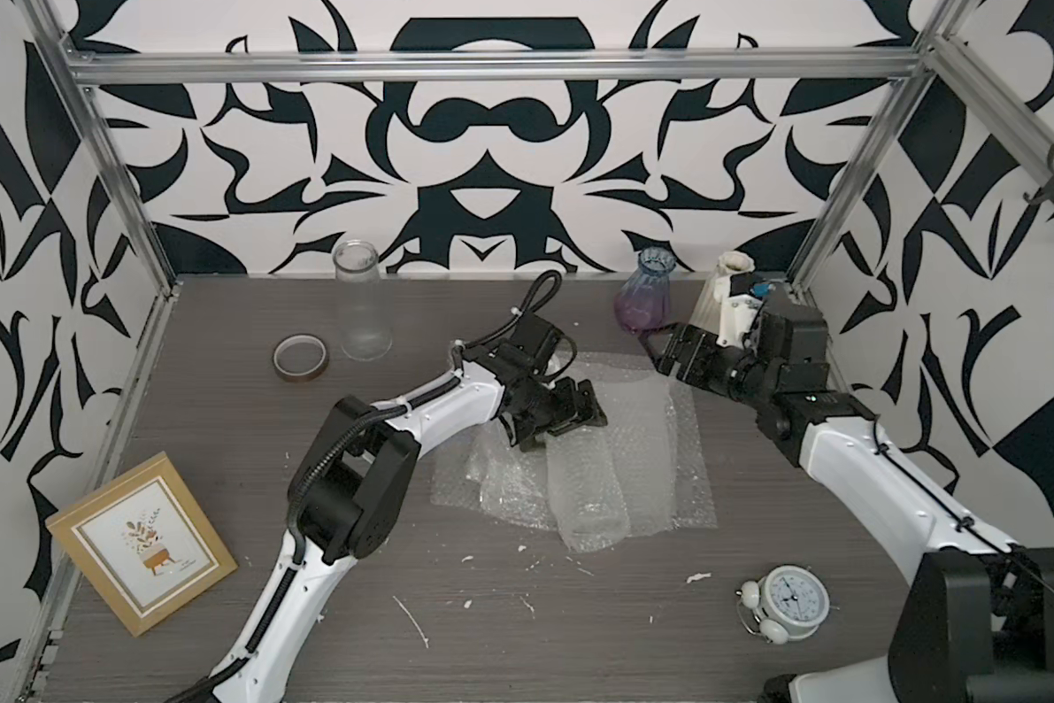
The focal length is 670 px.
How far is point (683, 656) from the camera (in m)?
0.828
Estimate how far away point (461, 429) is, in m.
0.729
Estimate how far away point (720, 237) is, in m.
1.210
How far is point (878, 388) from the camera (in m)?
1.060
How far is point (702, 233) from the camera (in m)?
1.205
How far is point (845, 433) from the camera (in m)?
0.595
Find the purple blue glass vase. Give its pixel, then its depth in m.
(647, 293), 1.073 m
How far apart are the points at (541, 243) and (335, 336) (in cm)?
41.0
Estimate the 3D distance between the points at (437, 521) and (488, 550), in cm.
8.2
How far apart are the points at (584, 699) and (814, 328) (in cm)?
49.9
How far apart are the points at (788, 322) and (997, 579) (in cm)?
28.1
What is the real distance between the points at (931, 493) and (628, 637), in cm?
43.8
